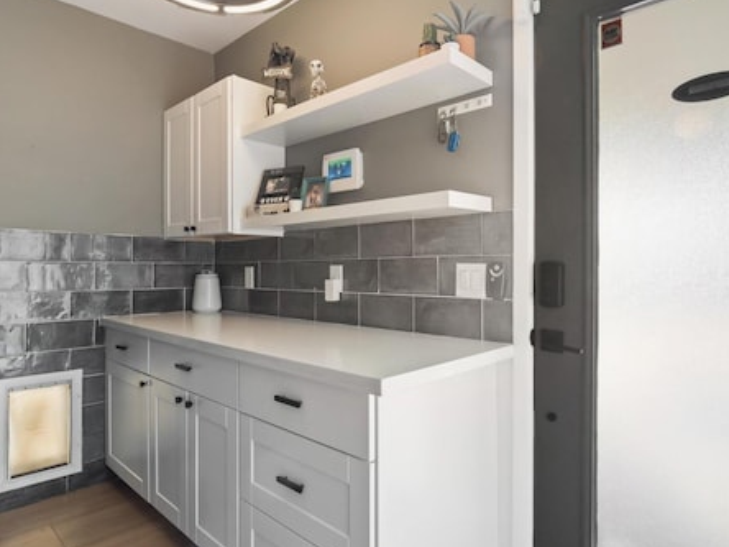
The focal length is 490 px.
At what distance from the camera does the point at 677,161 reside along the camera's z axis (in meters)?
1.36

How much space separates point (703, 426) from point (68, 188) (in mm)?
2996

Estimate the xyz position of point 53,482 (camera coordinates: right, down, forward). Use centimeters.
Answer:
(-162, 108, 256)

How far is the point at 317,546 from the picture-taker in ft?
4.57

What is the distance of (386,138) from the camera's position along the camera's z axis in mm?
2099

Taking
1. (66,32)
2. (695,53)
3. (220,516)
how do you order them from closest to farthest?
(695,53) → (220,516) → (66,32)

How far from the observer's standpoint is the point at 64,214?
263 centimetres

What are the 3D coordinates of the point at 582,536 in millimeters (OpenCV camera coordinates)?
(684, 824, 1543)

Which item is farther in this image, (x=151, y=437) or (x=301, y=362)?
(x=151, y=437)

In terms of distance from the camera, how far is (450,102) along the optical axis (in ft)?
6.10

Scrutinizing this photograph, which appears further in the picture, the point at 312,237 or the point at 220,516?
the point at 312,237

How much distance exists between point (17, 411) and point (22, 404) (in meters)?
0.04

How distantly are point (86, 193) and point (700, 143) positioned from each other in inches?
112

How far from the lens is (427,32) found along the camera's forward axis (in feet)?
5.78

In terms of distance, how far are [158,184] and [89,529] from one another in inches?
73.5

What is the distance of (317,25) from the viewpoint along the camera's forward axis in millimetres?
2438

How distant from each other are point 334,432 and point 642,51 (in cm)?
142

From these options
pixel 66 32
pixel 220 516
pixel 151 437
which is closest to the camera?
pixel 220 516

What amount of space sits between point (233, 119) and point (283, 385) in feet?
5.10

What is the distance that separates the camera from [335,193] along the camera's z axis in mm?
2308

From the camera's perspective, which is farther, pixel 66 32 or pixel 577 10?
pixel 66 32

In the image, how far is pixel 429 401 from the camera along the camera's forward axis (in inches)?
54.6

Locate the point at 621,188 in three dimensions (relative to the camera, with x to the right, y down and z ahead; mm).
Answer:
(783, -261, 1469)
